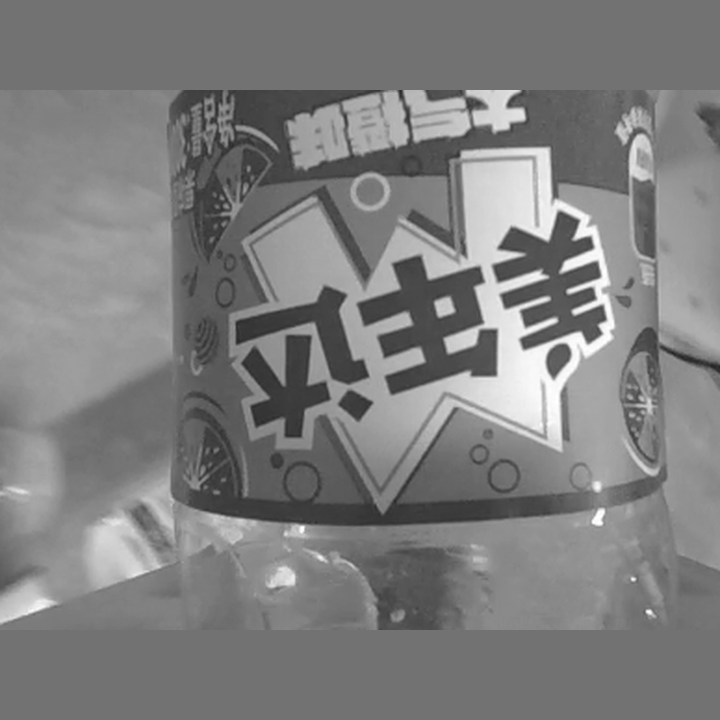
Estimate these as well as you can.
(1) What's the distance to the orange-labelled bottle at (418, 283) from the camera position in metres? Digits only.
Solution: 0.061
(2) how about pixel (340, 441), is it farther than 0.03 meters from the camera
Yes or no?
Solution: Yes.
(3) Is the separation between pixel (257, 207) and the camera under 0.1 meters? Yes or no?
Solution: Yes.
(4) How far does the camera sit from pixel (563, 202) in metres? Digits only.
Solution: 0.062
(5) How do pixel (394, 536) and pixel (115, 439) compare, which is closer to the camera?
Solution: pixel (394, 536)
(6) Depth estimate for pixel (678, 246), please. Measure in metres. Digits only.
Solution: 0.177
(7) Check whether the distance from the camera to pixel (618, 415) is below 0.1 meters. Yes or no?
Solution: Yes.
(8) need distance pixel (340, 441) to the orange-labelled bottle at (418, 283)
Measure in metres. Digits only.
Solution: 0.015
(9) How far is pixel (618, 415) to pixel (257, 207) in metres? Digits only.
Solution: 0.038
